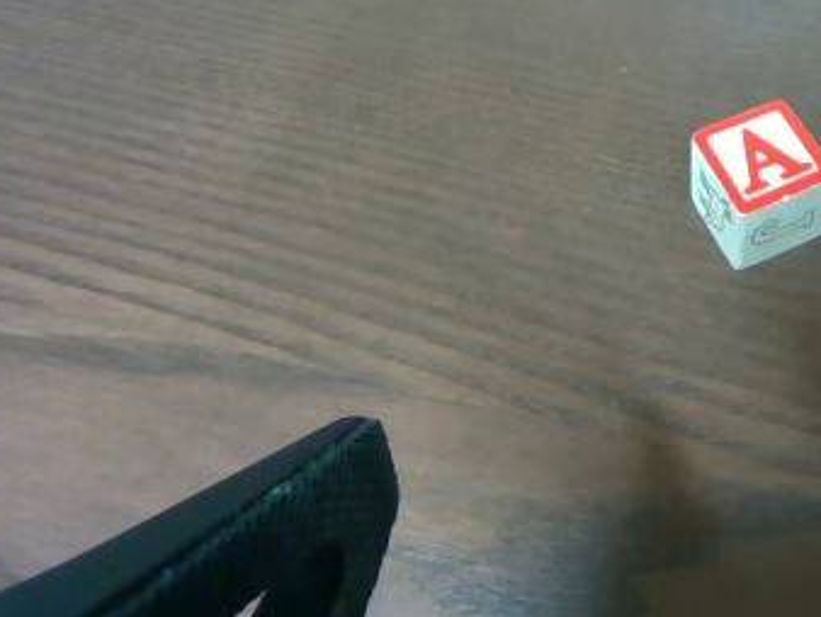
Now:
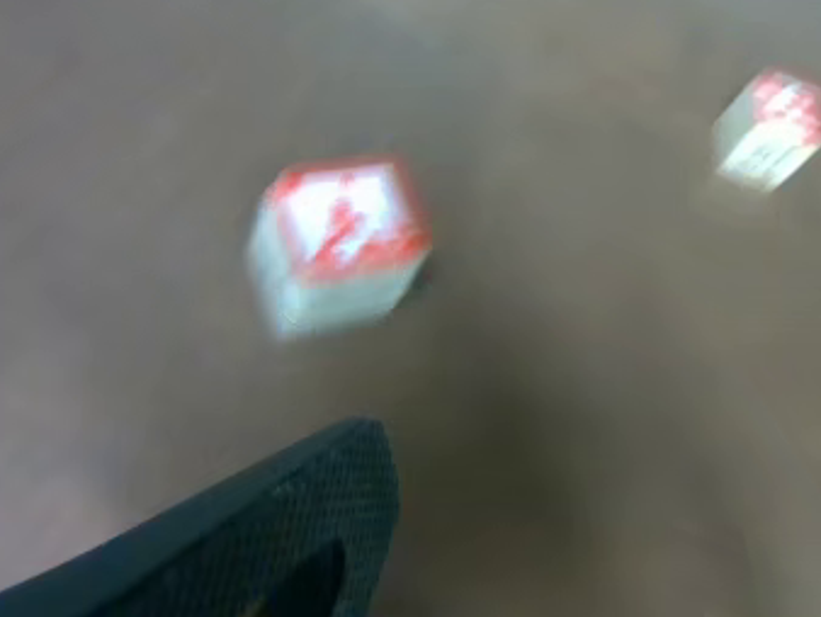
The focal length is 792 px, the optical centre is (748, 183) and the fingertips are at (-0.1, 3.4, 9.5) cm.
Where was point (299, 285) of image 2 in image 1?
[738, 219]
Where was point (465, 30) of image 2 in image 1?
out of view
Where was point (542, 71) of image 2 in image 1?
out of view
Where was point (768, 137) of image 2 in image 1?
out of view
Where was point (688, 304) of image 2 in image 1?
out of view
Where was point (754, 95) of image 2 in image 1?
out of view
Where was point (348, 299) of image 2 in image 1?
[781, 227]
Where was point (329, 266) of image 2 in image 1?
[758, 198]
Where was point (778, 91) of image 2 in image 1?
out of view
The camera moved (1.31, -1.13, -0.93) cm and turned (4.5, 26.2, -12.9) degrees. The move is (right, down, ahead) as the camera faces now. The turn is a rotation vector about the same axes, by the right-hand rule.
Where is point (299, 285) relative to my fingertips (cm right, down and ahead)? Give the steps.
Match in image 1: (738, 219)
Lens distortion: small
With the camera's turn undone = (738, 219) rotated by (-4.5, -26.2, 12.9) degrees = (330, 242)
Disparity in y = 242 - 285 = -43 px
Pixels from centre = 242 - 183 = 59 px
Depth = (focal length * move down - pixels from centre * move ahead) / disparity = (792 * (-1.13) - 59 * (-0.93)) / (-43) = (-894.96 - (-54.87)) / (-43) = -840.09 / (-43) = 19.5 cm
Right of the camera = (x - centre x) * depth / focal length = (299 - 748) * 19.5 / 792 = -11.1 cm
Down from the camera = (y - centre y) * depth / focal length = (285 - 183) * 19.5 / 792 = 2.5 cm
Offset = (right, down, depth) - fingertips = (-11.1, 2.5, 19.5) - (-0.1, 3.4, 9.5) = (-11.0, -0.9, 10.0) cm
Between the fingers? no
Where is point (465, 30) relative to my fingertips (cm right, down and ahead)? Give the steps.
Match in image 1: out of view, so can't triangulate
Depth ~ 29.9 cm
Right of the camera = (x - centre x) * depth / focal length = (465 - 748) * 29.9 / 792 = -10.7 cm
Down from the camera = (y - centre y) * depth / focal length = (30 - 183) * 29.9 / 792 = -5.8 cm
Offset = (right, down, depth) - fingertips = (-10.7, -5.8, 29.9) - (-0.1, 3.4, 9.5) = (-10.6, -9.2, 20.4) cm
Between the fingers? no
